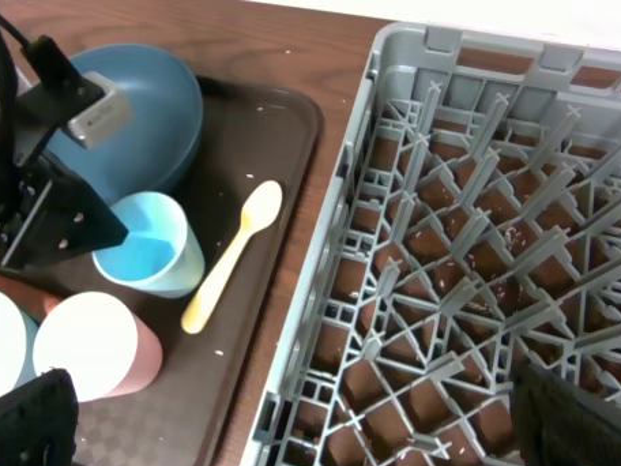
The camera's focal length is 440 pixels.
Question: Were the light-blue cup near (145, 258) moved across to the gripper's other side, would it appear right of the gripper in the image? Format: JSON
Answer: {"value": "yes"}

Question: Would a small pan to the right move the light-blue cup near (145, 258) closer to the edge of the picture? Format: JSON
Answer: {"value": "yes"}

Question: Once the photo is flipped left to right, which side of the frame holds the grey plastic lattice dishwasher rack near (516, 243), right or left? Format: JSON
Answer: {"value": "left"}

